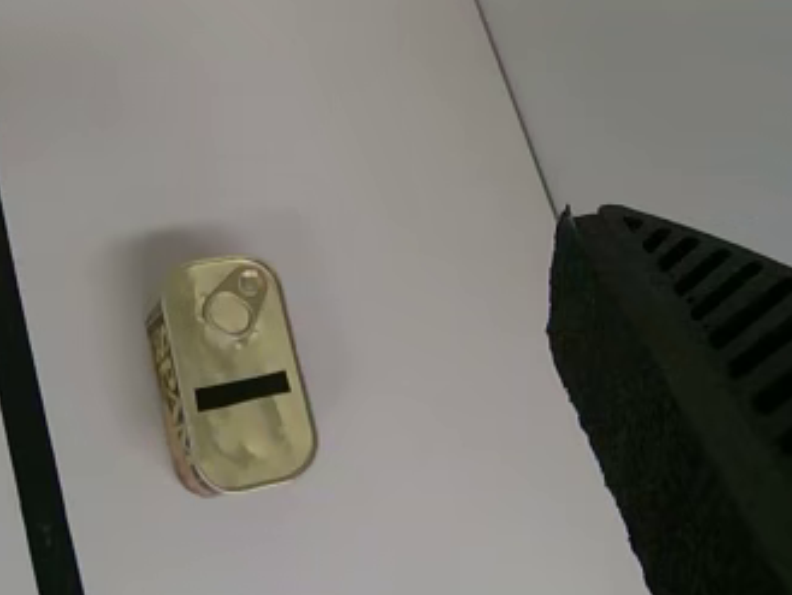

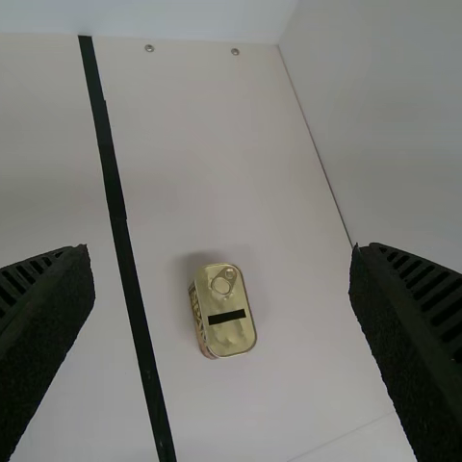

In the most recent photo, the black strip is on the left.
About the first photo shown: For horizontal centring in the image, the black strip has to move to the right.
